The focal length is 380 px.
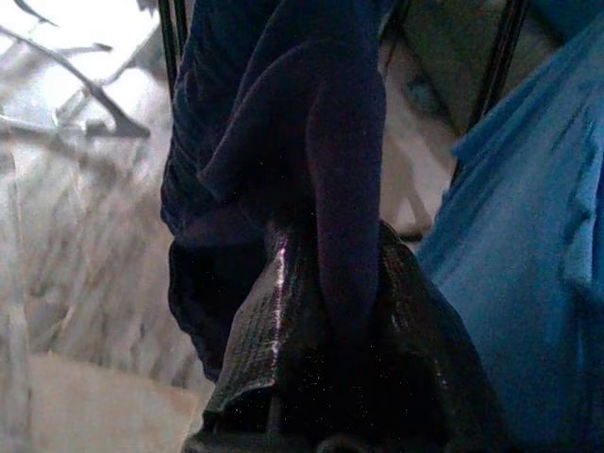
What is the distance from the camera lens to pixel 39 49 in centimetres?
79.3

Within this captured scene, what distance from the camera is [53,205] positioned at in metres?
0.853

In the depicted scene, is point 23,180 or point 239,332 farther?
point 23,180

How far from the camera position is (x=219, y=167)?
114 millimetres

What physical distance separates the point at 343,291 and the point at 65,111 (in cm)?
115.8

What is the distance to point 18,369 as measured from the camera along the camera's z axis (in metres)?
0.674

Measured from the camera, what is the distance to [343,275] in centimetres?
6.1

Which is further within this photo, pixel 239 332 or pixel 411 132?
pixel 411 132

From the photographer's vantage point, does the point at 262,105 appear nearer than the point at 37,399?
Yes

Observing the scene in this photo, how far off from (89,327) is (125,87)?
0.678 metres

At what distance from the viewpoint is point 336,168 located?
0.208ft

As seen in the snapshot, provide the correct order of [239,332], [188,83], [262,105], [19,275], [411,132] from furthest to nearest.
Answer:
[411,132]
[19,275]
[188,83]
[262,105]
[239,332]

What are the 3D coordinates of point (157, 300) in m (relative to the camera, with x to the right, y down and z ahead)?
(-0.286, 0.153, 0.760)

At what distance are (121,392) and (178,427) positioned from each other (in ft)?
0.393

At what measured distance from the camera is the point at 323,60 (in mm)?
71

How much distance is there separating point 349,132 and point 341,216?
0.58 inches

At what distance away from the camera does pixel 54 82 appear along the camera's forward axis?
3.472 feet

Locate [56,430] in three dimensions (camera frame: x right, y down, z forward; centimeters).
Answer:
(-40.1, 33.8, 62.9)

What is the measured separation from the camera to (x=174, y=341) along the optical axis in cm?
72.1

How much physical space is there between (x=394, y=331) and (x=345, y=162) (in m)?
0.028

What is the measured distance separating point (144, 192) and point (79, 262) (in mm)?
205

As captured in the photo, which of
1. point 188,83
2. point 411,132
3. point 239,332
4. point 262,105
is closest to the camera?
point 239,332

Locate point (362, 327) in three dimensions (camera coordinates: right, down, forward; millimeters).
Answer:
(10, 17, 61)
